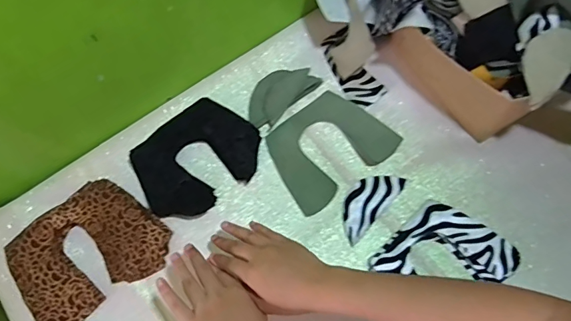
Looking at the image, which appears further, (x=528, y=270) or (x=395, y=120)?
(x=395, y=120)

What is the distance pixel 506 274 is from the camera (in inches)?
20.83

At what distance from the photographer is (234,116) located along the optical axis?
0.60m

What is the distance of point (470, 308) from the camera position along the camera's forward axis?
15.00 inches

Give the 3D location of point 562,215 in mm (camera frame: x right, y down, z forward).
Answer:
(344, 68, 565)

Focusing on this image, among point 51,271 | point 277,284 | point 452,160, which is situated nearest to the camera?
point 277,284

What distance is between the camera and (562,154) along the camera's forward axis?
0.59m

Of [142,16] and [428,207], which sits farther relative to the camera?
[428,207]

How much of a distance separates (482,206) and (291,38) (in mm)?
353

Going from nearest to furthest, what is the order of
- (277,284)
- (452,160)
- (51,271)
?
(277,284), (51,271), (452,160)

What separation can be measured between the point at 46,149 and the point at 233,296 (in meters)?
0.31

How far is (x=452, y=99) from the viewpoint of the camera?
1.936 feet

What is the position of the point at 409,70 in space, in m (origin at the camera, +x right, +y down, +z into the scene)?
(0.174, -0.127, 0.638)

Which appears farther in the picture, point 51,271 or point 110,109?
point 110,109

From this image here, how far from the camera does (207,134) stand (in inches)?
23.39

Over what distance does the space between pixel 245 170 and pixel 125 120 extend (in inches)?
7.50

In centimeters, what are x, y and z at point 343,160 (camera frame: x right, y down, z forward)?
(7.6, 0.0, 60.2)

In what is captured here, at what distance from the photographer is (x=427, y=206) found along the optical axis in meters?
0.57

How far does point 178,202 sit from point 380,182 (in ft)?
0.85

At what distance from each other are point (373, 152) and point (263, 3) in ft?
0.81

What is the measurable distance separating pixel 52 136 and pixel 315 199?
339mm

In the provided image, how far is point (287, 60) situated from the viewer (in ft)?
2.17

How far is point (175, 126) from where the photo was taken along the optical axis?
23.35 inches
